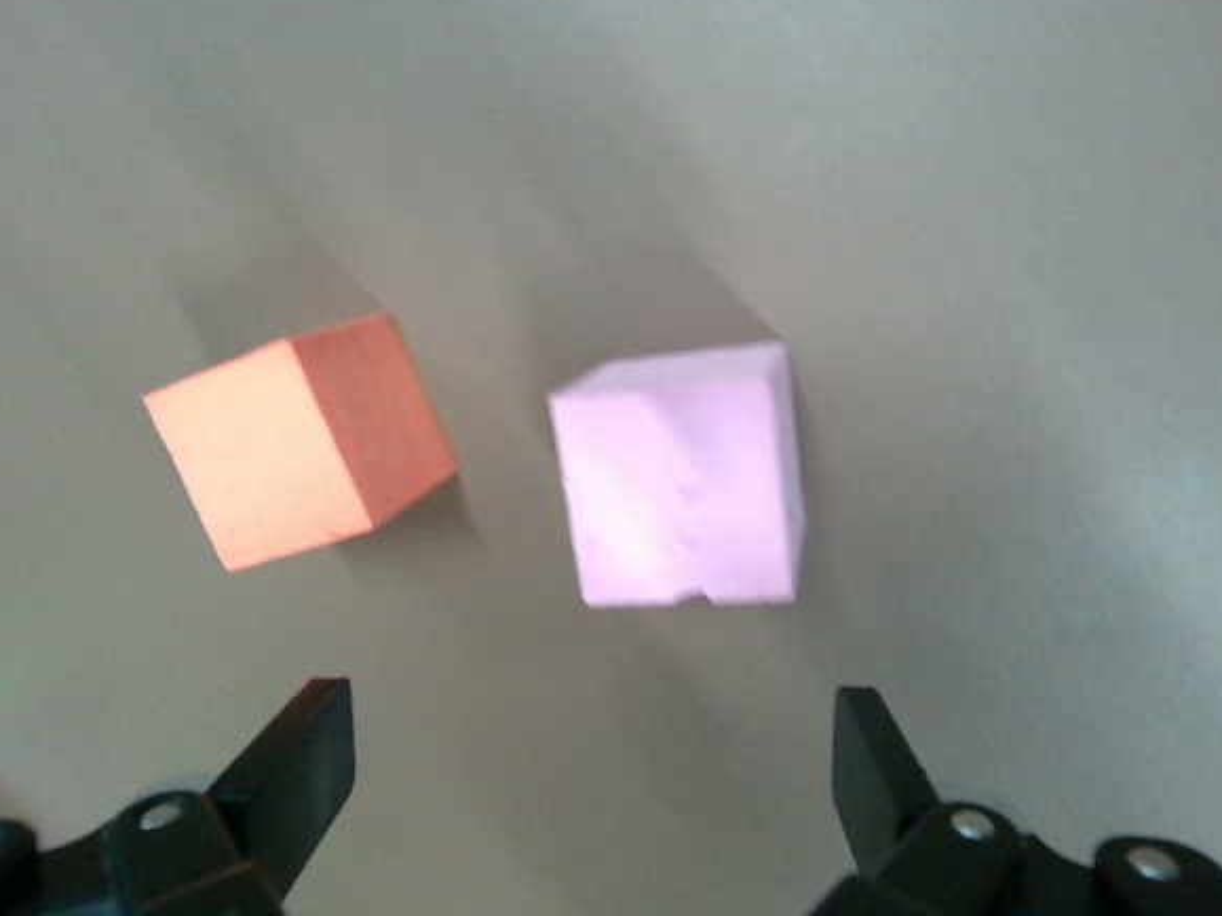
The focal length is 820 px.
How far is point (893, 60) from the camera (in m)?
0.234
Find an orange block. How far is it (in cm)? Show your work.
Pixel: (309, 440)
Endpoints: (188, 492), (423, 392)
Apparent size = √((423 - 188)² + (492 - 392)²) = 255 px
Real size ≈ 8.0 cm
Depth = focal length × real size / apparent size = 820 × 8.0 / 255 = 25.7 cm
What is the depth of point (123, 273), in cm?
30.9
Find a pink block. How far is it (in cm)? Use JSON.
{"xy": [678, 450], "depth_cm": 21.7}
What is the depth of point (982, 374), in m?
0.251
